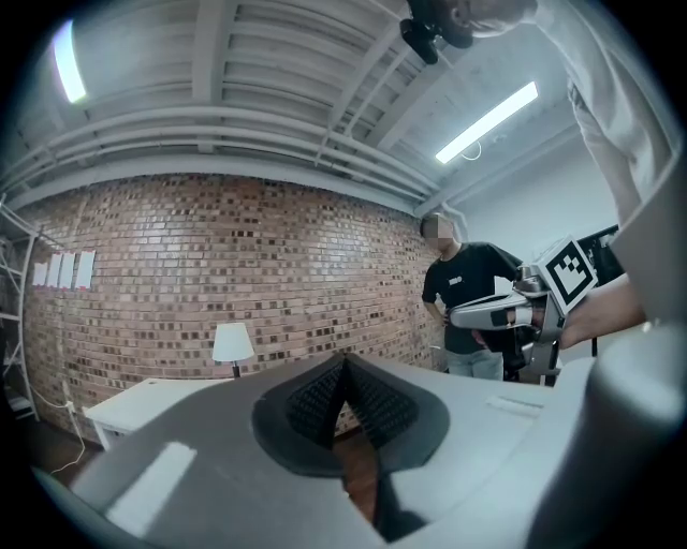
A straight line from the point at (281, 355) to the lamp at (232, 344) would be 45.5 cm long.
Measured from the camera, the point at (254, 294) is 105.0 cm away.
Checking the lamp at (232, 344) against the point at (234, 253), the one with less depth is the lamp at (232, 344).
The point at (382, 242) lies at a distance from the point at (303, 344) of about 134.1 cm.
